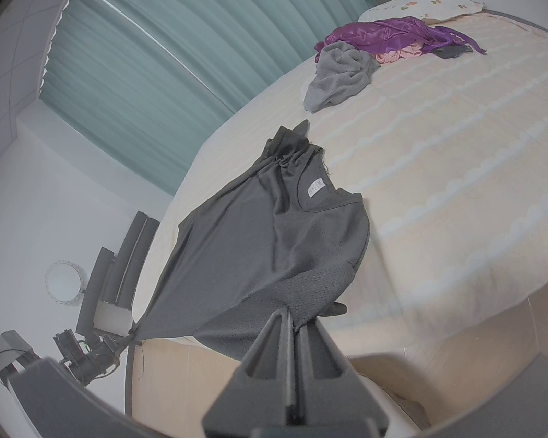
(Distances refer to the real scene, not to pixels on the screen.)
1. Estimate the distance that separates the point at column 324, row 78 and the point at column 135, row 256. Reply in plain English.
248.8 cm or so.
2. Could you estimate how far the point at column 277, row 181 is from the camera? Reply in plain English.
33.5 cm from the camera.
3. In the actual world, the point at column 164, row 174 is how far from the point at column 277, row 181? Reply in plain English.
Just about 241.7 cm.
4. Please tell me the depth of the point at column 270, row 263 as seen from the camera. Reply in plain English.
24.2 cm.
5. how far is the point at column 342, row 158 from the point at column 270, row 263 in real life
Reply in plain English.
Roughly 19.9 cm in a straight line.
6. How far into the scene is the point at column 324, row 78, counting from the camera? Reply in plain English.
Around 34.4 cm.
